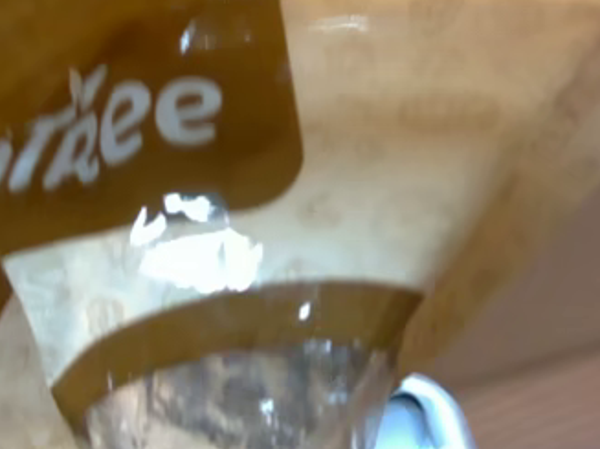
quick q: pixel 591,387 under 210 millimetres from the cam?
no
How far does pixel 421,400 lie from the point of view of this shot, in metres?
About 0.280 metres from the camera.
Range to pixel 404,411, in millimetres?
280 millimetres from the camera.
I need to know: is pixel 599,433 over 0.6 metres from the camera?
no
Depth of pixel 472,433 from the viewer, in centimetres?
Its depth is about 35.6 centimetres.
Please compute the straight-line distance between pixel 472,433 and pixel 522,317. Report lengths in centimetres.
approx 7.3 centimetres
